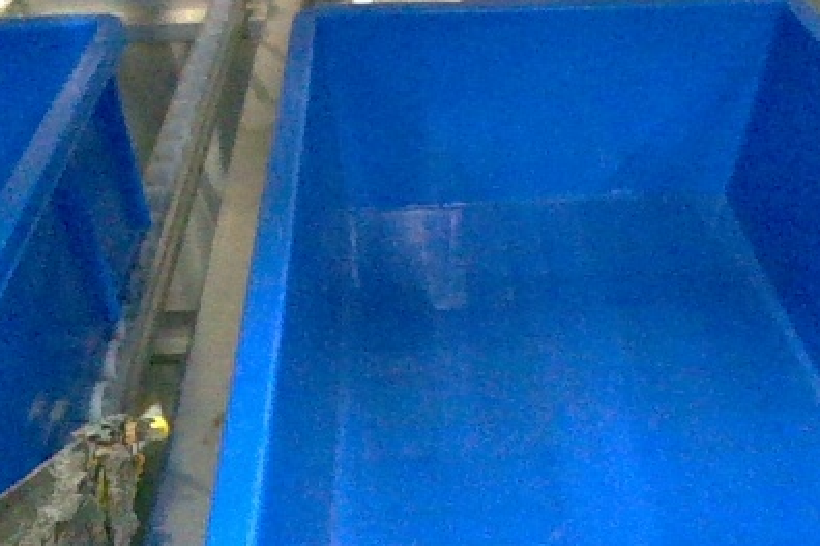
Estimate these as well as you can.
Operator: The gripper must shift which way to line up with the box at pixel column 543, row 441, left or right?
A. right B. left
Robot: A
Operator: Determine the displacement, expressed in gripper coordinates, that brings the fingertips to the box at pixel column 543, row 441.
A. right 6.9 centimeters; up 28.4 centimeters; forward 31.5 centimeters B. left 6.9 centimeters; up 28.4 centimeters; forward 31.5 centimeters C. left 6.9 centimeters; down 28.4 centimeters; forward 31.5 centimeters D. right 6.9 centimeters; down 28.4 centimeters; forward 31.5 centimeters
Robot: D
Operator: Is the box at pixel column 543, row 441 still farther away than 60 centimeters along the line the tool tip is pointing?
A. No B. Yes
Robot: A
